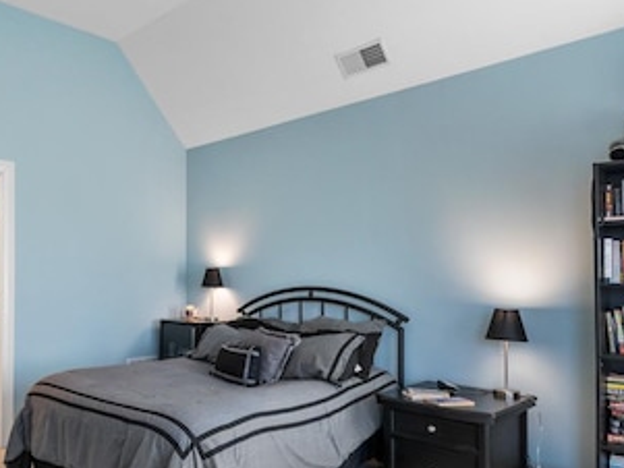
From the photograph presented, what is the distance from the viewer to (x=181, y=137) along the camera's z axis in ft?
18.0

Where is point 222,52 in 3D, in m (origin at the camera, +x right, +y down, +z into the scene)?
(-0.72, -1.40, 4.57)

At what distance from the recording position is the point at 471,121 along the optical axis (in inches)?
160

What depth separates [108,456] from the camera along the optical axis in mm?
2620

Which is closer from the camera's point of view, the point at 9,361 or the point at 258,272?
the point at 9,361

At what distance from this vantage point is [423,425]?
11.0ft

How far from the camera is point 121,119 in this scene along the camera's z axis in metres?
4.92

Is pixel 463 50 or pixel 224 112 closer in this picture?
pixel 463 50

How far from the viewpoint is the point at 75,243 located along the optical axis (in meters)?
4.48

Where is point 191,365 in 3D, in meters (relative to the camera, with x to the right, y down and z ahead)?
(-0.83, 0.90, 3.87)

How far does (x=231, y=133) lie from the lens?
17.1 feet

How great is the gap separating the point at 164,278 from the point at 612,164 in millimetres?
3519

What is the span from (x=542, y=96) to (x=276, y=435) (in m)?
2.48

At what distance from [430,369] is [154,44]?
3.28 meters

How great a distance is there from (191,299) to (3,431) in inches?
83.8

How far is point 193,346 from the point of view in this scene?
480 centimetres

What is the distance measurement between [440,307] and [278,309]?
135 cm

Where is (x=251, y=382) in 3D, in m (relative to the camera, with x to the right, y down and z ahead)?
(-0.36, 0.87, 3.39)

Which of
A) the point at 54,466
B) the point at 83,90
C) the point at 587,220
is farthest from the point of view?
the point at 83,90

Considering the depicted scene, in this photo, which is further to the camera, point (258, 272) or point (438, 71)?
point (258, 272)

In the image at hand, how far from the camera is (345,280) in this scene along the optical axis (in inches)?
179

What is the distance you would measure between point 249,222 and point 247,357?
5.99 ft

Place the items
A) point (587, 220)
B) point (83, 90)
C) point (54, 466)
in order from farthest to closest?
point (83, 90) → point (587, 220) → point (54, 466)
